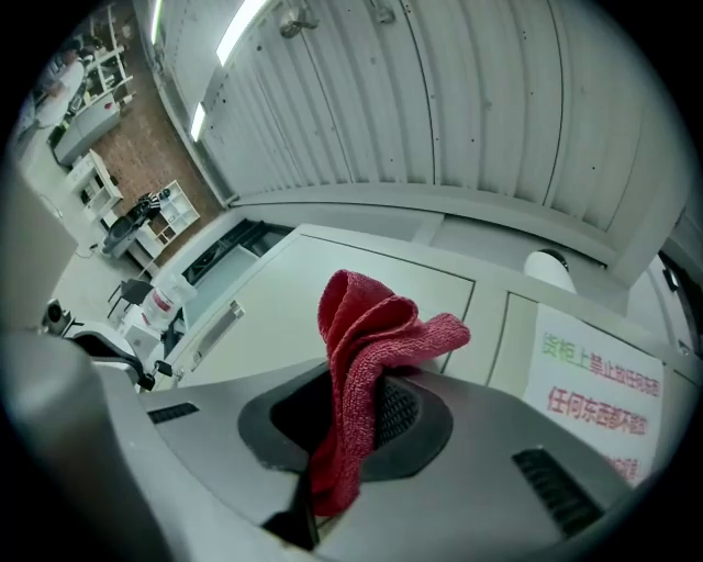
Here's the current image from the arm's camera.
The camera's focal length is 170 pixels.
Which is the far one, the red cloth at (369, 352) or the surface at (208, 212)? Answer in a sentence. Of the red cloth at (369, 352) and the surface at (208, 212), the more distant from the viewpoint is the surface at (208, 212).
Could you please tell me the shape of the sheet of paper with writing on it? Flat and rectangular
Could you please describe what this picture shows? A fisheye view shows a grey gripper holding a crumpled red cloth above a pale cabinet with a printed Chinese notice on it, with a cluttered room in the background.
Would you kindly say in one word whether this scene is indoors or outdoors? Indoors
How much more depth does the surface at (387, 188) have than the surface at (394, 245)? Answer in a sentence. Measured from the camera, the surface at (387, 188) sits behind the surface at (394, 245) by 38.9 inches.
